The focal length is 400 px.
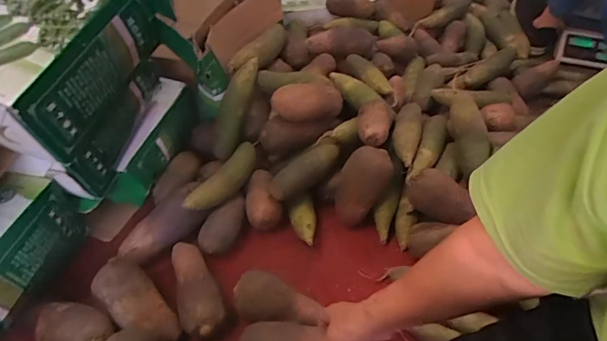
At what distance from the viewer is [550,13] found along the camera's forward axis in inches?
50.85

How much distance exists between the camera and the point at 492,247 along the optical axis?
36.2 centimetres

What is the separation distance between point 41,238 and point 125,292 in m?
0.152

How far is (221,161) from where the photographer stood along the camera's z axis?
851 mm

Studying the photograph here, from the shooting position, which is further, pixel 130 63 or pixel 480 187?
pixel 130 63

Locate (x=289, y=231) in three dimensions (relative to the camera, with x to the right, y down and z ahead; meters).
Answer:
(-0.027, 0.119, 0.788)

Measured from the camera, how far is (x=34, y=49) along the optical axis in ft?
1.655

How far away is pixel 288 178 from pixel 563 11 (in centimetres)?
109.6

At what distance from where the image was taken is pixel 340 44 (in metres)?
1.060

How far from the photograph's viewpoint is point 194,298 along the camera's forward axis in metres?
0.628

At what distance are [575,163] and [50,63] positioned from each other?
55.4cm

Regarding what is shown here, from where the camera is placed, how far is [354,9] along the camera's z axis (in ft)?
4.174

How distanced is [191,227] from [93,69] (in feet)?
1.077

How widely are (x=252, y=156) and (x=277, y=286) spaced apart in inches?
11.54

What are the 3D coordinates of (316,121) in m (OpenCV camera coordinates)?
(0.027, -0.105, 0.863)

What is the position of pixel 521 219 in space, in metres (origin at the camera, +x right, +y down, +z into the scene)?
(0.162, 0.037, 0.300)

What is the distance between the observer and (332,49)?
106.5 cm

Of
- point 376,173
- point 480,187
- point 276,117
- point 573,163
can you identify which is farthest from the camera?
point 276,117

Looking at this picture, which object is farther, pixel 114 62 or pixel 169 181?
pixel 169 181

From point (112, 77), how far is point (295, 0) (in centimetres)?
82.2

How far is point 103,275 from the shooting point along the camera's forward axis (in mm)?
640

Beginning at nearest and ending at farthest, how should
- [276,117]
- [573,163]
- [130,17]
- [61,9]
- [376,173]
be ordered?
[573,163]
[61,9]
[130,17]
[376,173]
[276,117]

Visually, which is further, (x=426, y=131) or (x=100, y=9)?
(x=426, y=131)
